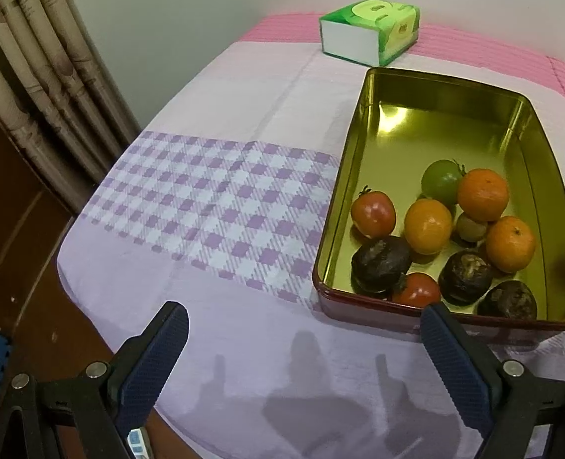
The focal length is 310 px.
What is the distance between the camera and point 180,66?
74.4 centimetres

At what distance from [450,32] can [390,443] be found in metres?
0.582

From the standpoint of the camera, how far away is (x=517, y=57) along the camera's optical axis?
1.093 feet

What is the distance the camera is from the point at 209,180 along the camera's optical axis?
28.5 centimetres

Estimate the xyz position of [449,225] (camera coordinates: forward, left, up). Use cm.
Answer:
(18.8, -11.4, 0.2)

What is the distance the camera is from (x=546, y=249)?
0.175m

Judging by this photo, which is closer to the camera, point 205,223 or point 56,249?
point 205,223

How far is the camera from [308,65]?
373 mm

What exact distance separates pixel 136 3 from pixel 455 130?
828 mm

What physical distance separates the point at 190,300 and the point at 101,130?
3.245ft

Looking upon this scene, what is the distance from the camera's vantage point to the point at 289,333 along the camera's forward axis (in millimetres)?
195

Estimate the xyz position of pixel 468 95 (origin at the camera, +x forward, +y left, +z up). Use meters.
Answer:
(0.247, -0.186, 0.136)

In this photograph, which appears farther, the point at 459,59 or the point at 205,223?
the point at 459,59

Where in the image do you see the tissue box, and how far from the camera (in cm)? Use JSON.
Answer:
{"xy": [370, 28], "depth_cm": 30.6}

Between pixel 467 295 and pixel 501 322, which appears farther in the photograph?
pixel 467 295

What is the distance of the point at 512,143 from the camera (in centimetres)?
24.1

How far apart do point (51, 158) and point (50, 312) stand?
1.825 feet

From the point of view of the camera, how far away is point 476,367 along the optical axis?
0.065m

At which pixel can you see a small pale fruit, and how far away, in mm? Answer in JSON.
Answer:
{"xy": [471, 226], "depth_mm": 190}
